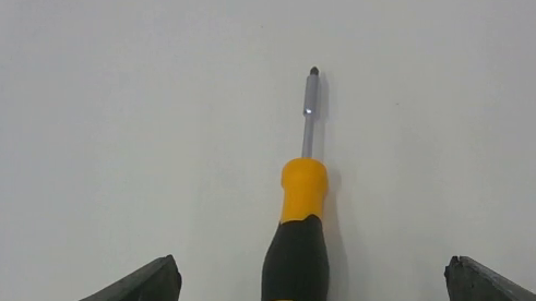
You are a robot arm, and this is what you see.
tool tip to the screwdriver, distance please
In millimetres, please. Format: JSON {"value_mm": 72}
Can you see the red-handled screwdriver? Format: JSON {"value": false}
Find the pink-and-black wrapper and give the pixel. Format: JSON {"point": null}
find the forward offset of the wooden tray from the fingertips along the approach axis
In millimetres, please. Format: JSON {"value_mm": null}
